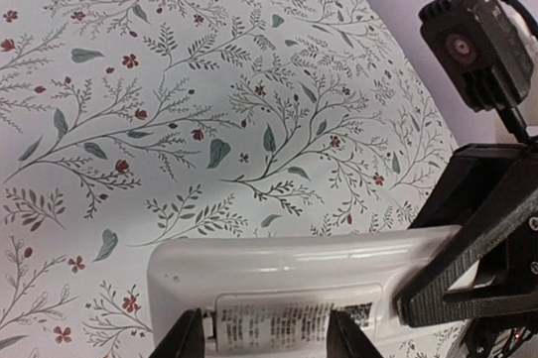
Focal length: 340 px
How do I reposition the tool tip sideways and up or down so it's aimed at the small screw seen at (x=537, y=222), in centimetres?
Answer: right 10.7 and up 1.9
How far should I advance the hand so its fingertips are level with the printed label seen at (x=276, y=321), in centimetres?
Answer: 0.5
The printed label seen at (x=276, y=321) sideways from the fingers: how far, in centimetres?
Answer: right 0.3
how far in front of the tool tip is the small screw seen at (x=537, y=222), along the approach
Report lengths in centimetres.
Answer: 2.0
